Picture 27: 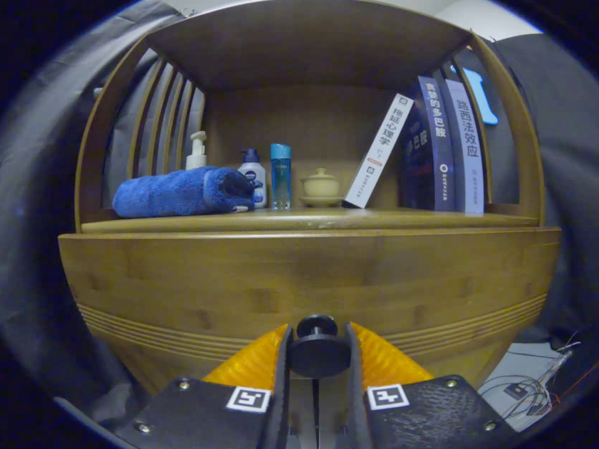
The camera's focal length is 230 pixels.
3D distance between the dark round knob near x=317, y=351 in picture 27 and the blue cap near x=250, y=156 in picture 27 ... 441 millimeters
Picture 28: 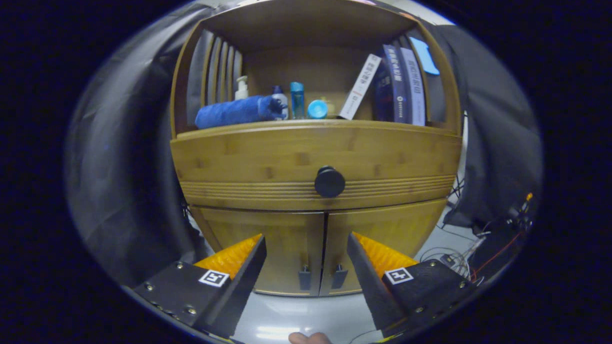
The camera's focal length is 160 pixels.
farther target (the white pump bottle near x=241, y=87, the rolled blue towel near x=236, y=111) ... the white pump bottle
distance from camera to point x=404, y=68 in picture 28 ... 263 millimeters
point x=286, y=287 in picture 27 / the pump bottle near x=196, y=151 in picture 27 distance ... 400 millimeters
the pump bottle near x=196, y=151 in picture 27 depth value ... 426 millimeters
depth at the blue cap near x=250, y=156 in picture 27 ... 463 millimeters
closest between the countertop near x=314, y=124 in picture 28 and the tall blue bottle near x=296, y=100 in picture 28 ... the countertop
